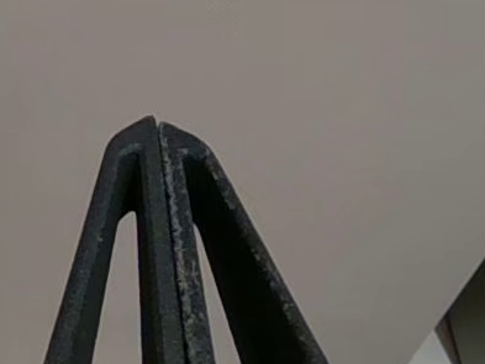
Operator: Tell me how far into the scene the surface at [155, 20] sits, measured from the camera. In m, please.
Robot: The camera is 0.396 metres from the surface at [155, 20].
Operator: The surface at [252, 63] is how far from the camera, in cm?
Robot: Looks like 42.3 centimetres.
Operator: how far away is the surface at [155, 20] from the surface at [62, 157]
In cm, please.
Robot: My estimate is 11.8 centimetres.
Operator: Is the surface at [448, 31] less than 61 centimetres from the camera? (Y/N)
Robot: Y.
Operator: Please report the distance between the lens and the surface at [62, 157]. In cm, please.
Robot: I'd say 47.0 centimetres.
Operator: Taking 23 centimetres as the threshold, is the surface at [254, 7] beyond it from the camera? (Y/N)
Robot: Y.
